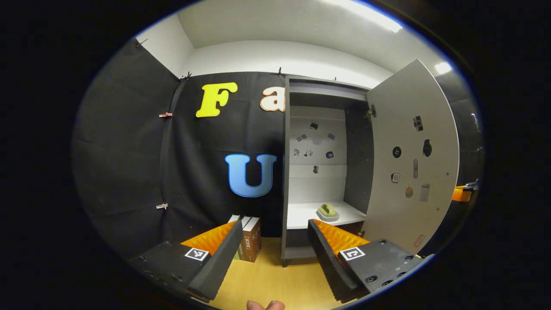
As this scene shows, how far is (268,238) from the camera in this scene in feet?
2.633

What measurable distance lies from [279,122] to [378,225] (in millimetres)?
861

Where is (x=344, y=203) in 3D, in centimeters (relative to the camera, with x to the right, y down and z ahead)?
(40.1, 30.0, 68.0)

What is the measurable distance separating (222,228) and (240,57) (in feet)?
4.361

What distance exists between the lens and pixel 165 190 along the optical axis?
687mm

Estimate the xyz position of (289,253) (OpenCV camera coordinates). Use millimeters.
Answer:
(66, 491, 477)

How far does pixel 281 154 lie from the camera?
2.907 feet

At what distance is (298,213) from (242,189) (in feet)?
1.370

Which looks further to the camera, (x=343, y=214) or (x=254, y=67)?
(x=254, y=67)

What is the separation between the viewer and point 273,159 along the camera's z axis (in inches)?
34.65

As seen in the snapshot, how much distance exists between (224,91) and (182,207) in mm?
978

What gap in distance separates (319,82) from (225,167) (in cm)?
75.7

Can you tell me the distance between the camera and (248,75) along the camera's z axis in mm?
871

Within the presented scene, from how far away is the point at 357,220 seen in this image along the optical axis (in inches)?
17.49

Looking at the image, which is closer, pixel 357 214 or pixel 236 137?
pixel 357 214

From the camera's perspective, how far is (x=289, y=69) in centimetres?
90.2

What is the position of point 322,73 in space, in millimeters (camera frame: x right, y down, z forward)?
(407, -808, 908)

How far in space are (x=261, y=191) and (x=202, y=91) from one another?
0.916 metres

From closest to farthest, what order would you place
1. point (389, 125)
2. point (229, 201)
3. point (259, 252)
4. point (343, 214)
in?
1. point (389, 125)
2. point (343, 214)
3. point (259, 252)
4. point (229, 201)

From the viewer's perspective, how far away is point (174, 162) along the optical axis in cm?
74.4

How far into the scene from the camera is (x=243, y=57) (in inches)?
34.19

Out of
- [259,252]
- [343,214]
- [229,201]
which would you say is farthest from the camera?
[229,201]
